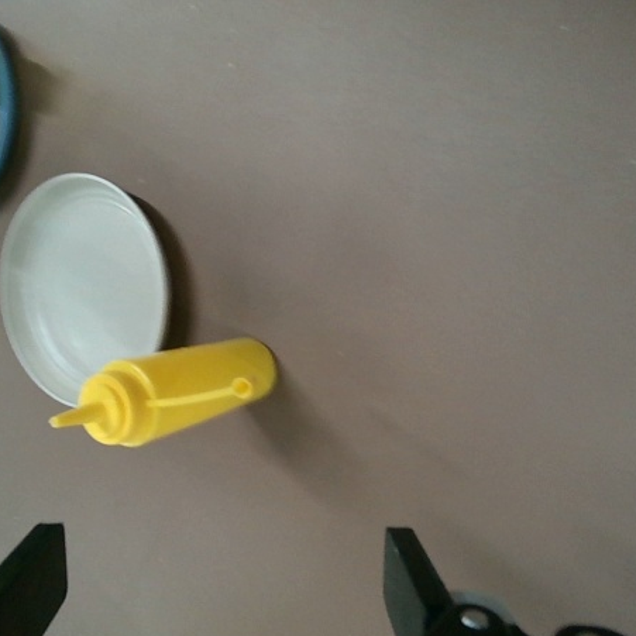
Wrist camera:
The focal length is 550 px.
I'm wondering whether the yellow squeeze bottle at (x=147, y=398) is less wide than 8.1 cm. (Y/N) Y
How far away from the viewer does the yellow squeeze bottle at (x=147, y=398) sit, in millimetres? About 284 mm.
